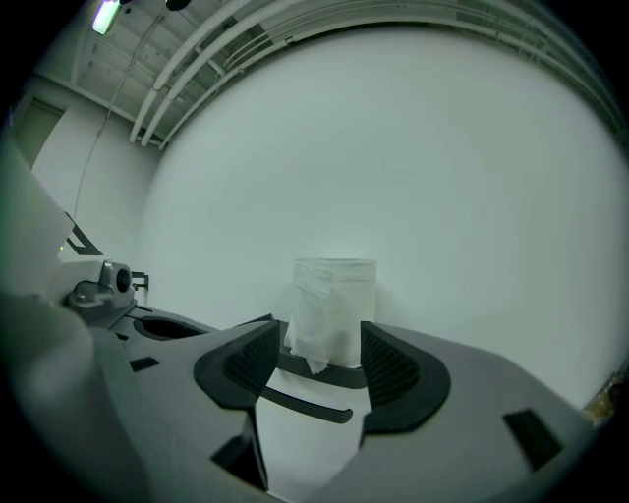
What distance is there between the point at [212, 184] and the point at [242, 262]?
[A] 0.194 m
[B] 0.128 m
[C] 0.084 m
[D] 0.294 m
[D] 0.294 m

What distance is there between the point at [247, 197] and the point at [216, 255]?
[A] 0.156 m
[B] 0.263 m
[A] 0.156 m

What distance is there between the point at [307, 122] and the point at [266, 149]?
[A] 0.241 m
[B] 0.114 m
[B] 0.114 m

